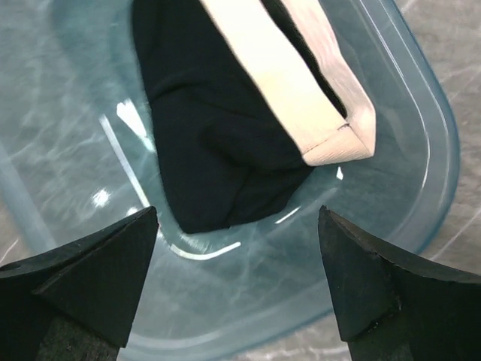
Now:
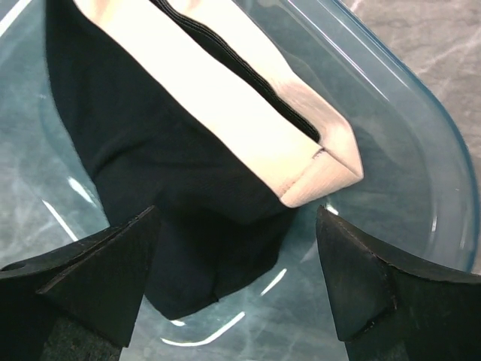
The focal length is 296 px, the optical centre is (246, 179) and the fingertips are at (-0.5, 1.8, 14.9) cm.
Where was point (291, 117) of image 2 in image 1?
[327, 93]
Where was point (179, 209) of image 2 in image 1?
[218, 144]
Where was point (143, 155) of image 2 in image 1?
[196, 93]
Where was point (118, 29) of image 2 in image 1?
out of view
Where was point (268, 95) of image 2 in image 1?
[314, 70]
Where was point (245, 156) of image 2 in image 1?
[282, 115]
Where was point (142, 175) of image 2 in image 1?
[196, 112]
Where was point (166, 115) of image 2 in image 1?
[224, 65]
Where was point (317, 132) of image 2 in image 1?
[345, 110]
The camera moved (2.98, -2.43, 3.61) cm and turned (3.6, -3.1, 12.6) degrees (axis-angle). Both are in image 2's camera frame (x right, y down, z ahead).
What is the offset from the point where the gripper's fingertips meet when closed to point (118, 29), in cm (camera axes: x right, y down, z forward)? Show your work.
Same point in image 1: out of view, so can't triangulate
Estimated depth ≈ 18.0 cm
Right of the camera = (x - centre x) × depth / focal length = (118 - 246) × 18.0 / 296 = -7.8 cm
Down from the camera = (y - centre y) × depth / focal length = (29 - 179) × 18.0 / 296 = -9.1 cm
From the fingertips = (right, down, depth) - fingertips = (-7.8, -9.1, 18.0) - (-0.5, 1.8, 14.9) = (-7.3, -10.9, 3.1) cm
Between the fingers? no
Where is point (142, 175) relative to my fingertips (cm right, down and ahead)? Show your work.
Same point in image 1: (196, 112)
Lens distortion: small
Without the rotation = (196, 112) rotated by (-3.6, 3.1, -12.6) degrees = (202, 142)
Disparity in x = 202 - 142 = 60 px
Pixels from centre = 202 - 246 = -44 px
Depth = (focal length × move right - pixels from centre × move ahead) / disparity = (296 × 2.98 - (-44) × 3.61) / 60 = (882.08 - (-158.84)) / 60 = 1040.92 / 60 = 17.3 cm
Right of the camera = (x - centre x) × depth / focal length = (142 - 246) × 17.3 / 296 = -6.1 cm
Down from the camera = (y - centre y) × depth / focal length = (175 - 179) × 17.3 / 296 = -0.2 cm
From the fingertips = (right, down, depth) - fingertips = (-6.1, -0.2, 17.3) - (-0.5, 1.8, 14.9) = (-5.6, -2.0, 2.4) cm
Between the fingers? no
